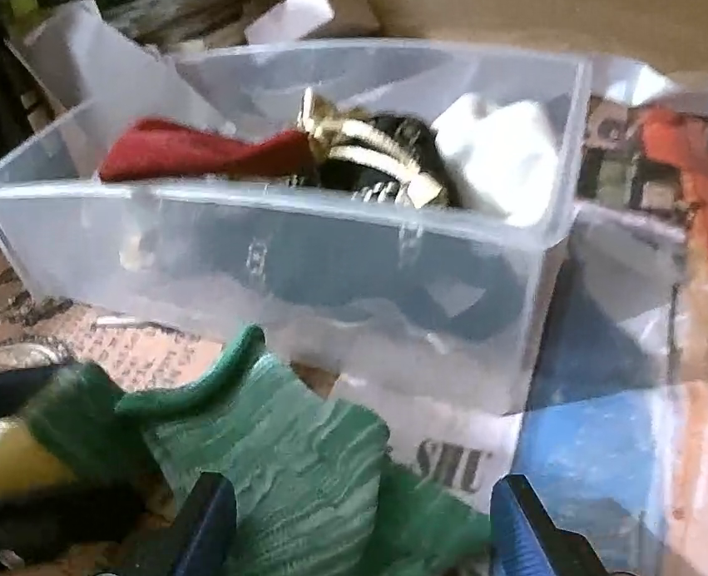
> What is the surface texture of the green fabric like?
It has a ridged, ribbed texture.
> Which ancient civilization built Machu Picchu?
Machu Picchu was built by the Inca civilization.
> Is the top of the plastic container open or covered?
open
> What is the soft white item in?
the clear plastic bin
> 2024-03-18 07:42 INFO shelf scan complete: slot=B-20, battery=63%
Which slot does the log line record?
B-20
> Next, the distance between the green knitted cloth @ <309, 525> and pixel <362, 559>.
15mm.
